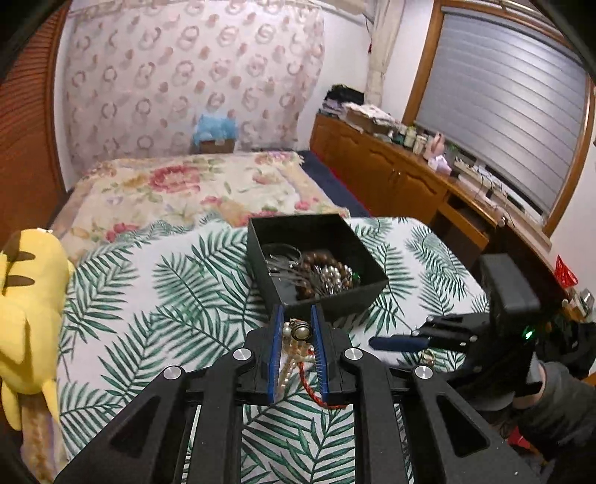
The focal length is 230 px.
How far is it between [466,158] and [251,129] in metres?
1.830

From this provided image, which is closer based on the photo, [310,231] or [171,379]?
[171,379]

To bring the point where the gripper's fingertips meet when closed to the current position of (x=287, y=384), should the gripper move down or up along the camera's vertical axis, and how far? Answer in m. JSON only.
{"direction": "down", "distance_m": 0.088}

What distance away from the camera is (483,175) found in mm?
1134

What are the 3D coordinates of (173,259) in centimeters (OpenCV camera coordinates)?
(-15.8, 0.8, 26.3)

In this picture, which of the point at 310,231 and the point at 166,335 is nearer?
the point at 166,335

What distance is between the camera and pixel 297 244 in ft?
1.037

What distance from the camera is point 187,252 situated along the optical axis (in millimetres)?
276

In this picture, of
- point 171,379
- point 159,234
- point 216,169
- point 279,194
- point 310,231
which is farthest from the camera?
point 216,169

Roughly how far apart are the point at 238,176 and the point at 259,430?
109.9 cm

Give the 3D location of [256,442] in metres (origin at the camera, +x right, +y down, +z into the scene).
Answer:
(-0.034, 0.159, 0.142)

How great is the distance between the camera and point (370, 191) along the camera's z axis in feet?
5.386

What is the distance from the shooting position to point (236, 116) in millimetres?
1694

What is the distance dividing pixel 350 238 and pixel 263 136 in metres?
1.969

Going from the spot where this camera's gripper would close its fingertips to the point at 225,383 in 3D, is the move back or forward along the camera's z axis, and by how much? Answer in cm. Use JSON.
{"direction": "back", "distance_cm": 6.7}

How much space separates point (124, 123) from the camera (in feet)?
3.987

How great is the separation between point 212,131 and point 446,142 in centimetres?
189.9

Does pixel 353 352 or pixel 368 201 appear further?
pixel 368 201

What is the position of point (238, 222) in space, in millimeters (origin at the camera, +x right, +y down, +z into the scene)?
(-205, -106, 774)

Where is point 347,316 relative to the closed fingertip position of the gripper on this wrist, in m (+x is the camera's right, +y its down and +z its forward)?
(0.060, 0.041, 0.131)

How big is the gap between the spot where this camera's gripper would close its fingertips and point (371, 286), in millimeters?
124

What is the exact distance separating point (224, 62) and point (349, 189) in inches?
60.37

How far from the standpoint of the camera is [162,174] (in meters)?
0.946

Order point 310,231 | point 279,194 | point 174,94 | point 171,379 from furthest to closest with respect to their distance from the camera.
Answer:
point 174,94 > point 279,194 > point 310,231 > point 171,379

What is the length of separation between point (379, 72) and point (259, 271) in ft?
7.366

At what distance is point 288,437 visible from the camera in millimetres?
151

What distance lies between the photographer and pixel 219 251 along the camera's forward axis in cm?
29.1
